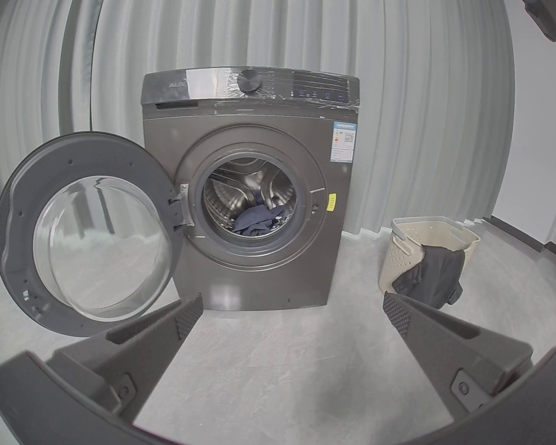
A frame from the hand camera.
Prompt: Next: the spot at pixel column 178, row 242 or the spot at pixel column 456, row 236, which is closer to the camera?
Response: the spot at pixel column 178, row 242

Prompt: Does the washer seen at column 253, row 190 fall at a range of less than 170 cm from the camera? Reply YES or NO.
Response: YES

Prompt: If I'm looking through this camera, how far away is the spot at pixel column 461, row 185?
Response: about 121.9 cm

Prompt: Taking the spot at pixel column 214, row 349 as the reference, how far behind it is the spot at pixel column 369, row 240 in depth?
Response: about 65.6 cm

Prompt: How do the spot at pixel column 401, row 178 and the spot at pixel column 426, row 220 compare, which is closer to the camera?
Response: the spot at pixel column 426, row 220

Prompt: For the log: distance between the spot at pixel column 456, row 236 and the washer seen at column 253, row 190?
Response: about 98.5 cm

